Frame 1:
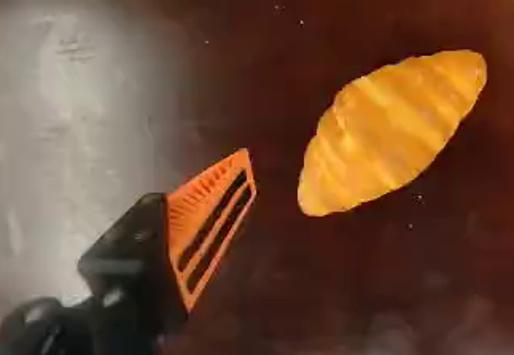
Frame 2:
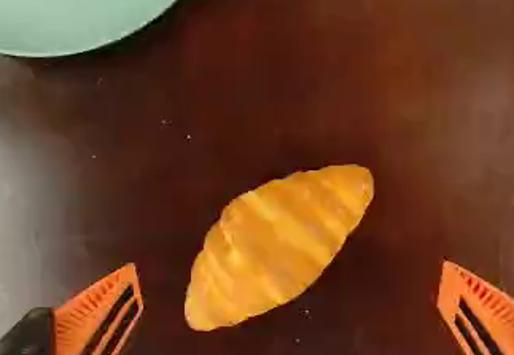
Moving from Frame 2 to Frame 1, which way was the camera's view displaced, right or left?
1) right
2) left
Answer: 2
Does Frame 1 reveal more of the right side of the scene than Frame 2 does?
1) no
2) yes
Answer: 1
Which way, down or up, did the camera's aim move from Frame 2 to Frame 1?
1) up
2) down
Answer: 2
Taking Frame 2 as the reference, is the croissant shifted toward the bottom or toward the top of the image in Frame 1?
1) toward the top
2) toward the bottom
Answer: 1
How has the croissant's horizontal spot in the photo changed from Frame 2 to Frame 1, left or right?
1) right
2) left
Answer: 1
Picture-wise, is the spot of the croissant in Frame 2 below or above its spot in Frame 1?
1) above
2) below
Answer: 2
